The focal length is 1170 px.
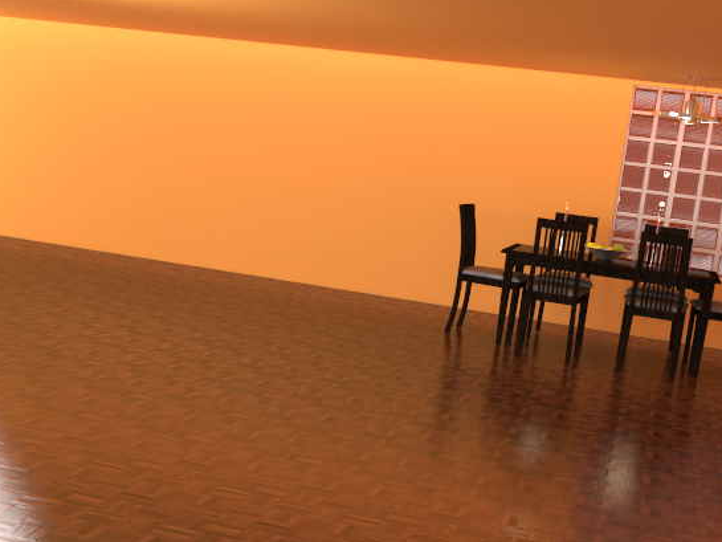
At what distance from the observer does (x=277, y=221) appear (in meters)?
8.88

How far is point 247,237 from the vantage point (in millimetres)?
8954

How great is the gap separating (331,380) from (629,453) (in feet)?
4.59

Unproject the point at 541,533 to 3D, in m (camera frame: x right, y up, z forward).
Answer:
(0.54, -0.79, 3.57)

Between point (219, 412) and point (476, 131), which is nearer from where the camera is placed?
point (219, 412)

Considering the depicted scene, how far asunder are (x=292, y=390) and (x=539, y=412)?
3.70 ft

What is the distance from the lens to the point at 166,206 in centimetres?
909

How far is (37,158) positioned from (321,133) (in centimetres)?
238

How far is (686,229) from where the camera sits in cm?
768

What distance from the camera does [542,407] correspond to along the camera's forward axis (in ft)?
17.8

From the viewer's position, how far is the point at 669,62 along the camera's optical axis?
6.35m

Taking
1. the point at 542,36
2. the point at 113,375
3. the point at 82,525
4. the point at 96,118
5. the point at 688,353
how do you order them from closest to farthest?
1. the point at 82,525
2. the point at 113,375
3. the point at 542,36
4. the point at 688,353
5. the point at 96,118

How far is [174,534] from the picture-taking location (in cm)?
313

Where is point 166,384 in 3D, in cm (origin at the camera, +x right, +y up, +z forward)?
(-82, -48, 489)

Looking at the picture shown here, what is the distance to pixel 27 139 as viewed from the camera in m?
9.36

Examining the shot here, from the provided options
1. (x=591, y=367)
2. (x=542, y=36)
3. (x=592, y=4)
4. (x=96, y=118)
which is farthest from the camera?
(x=96, y=118)

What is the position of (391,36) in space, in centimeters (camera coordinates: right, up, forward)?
(17, 133, 672)

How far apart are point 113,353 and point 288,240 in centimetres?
358

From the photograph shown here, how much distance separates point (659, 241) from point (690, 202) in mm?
1707

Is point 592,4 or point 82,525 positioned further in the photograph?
point 592,4

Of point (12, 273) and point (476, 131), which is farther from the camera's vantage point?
point (476, 131)

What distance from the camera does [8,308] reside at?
6.21 metres

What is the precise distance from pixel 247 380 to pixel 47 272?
3036 millimetres
